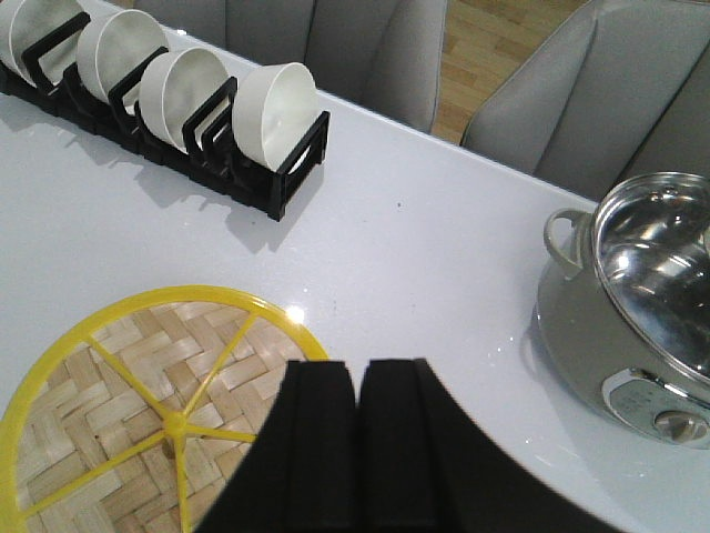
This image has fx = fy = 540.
Query: Depth to point (638,363), please.
Result: 46.3 cm
Query: Please determine how far apart point (67,163) and point (351,47) are.
Result: 43.8 cm
Query: distance from point (571,107) to point (638,363)?
Result: 46.4 cm
